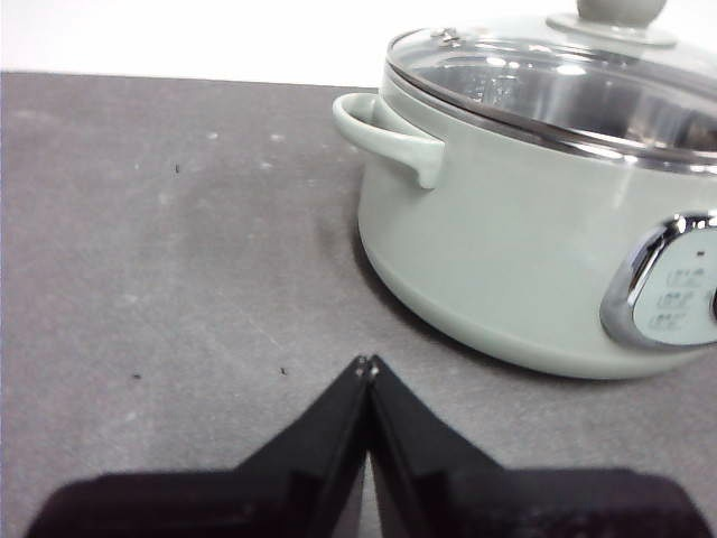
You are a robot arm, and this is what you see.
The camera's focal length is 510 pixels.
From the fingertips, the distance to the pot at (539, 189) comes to 12.6 centimeters.
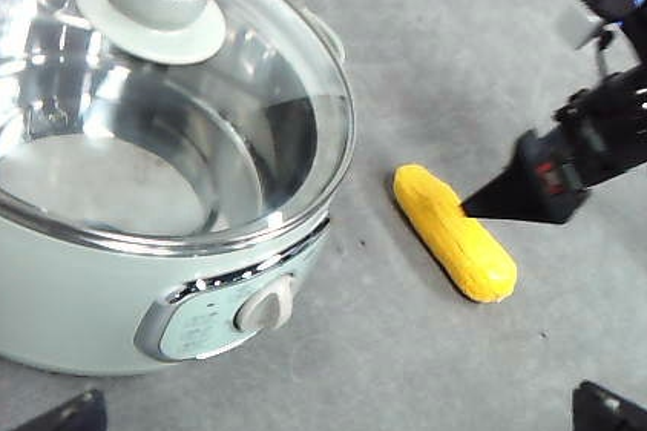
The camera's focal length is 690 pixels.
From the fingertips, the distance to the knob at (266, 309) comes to 22.5 centimeters.
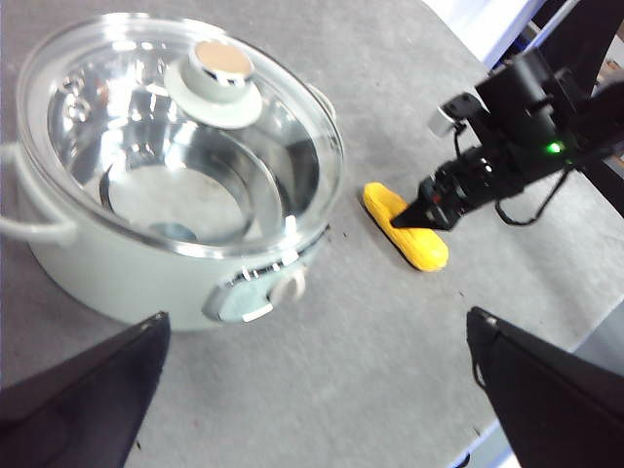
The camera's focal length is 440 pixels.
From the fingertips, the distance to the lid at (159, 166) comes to 34.7 centimeters.
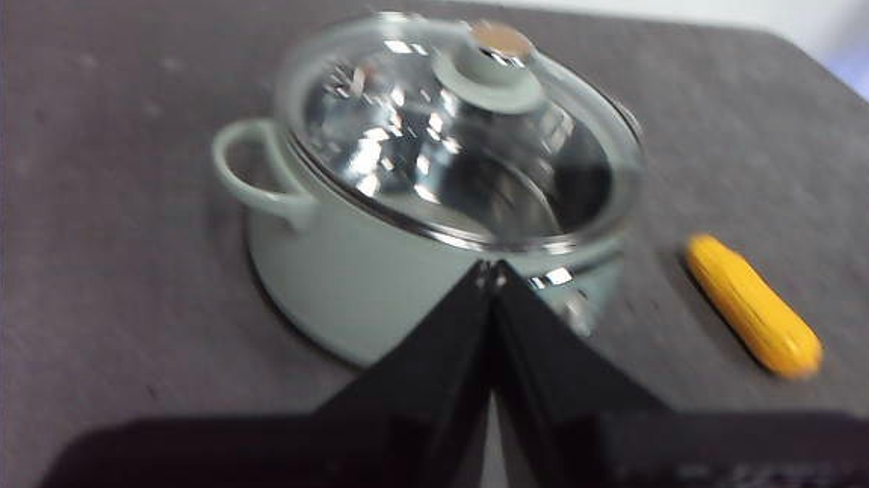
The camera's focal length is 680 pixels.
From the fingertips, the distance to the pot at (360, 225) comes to 22.3 centimeters.
